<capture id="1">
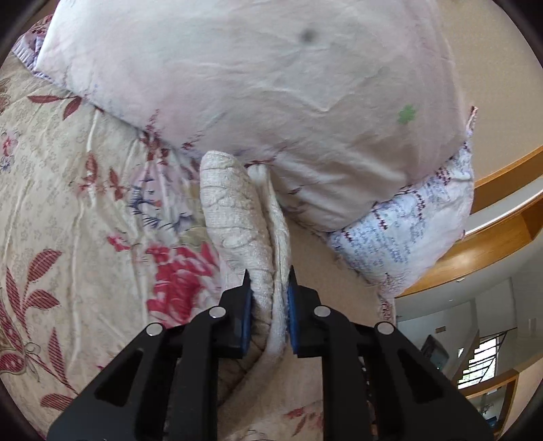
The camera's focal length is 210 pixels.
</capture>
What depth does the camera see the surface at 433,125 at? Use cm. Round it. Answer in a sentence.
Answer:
The depth of the surface at 433,125 is 16 cm.
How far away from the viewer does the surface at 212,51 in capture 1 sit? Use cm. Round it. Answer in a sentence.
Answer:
Along the camera's viewing axis, the surface at 212,51 in capture 1 is 9 cm out.
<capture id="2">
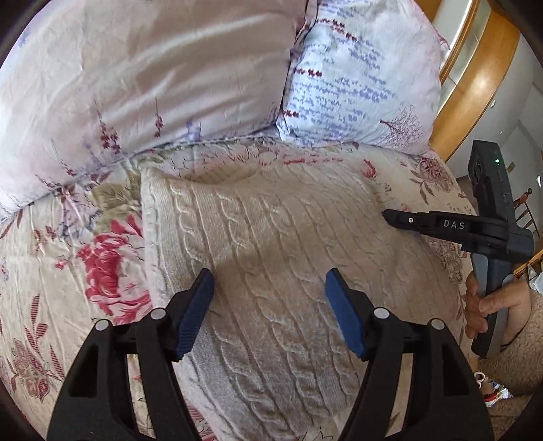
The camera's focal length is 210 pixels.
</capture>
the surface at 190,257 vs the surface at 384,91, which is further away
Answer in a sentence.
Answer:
Checking the surface at 190,257 against the surface at 384,91, the farther from the camera turns out to be the surface at 384,91.
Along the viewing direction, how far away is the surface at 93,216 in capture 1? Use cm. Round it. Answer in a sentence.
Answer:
The picture puts the surface at 93,216 in capture 1 at a depth of 11 cm.
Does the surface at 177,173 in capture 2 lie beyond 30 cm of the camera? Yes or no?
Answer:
No.
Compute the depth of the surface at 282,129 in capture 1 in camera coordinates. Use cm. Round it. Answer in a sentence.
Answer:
The distance from the camera to the surface at 282,129 in capture 1 comes out to 15 cm.
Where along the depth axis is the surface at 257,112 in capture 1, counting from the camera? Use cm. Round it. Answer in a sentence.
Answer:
From where the picture was taken, the surface at 257,112 in capture 1 is about 13 cm away.
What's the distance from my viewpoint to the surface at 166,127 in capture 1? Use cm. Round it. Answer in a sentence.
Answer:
The camera sees the surface at 166,127 in capture 1 at a depth of 14 cm.
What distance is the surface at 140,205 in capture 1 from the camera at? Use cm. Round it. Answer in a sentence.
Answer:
The surface at 140,205 in capture 1 has a depth from the camera of 14 cm.
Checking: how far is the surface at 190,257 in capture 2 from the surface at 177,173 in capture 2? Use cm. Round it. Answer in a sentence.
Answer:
Between the surface at 190,257 in capture 2 and the surface at 177,173 in capture 2, the distance is 13 cm.
